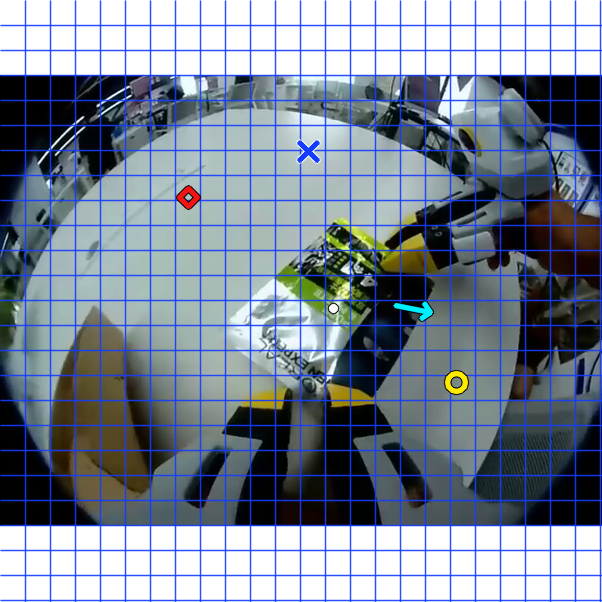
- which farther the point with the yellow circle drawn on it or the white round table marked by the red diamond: The white round table marked by the red diamond
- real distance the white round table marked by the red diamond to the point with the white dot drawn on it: 9.6 inches
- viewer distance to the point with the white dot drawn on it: 6.1 inches
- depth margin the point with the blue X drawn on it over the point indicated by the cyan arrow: 4.6 inches
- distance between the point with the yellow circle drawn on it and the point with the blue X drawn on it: 15.4 inches
